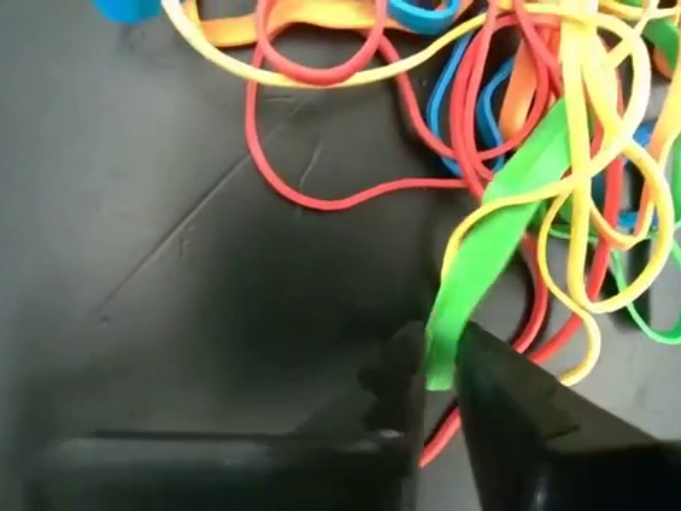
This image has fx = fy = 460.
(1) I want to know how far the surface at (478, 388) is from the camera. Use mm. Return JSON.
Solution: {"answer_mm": 69}
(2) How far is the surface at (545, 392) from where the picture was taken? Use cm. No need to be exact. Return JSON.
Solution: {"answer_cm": 7}
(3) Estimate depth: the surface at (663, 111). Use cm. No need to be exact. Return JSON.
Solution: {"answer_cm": 11}
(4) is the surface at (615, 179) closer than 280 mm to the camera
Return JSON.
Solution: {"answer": true}
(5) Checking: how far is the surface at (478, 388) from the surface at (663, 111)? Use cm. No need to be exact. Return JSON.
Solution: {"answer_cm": 10}
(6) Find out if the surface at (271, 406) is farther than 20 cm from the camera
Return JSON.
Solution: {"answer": false}
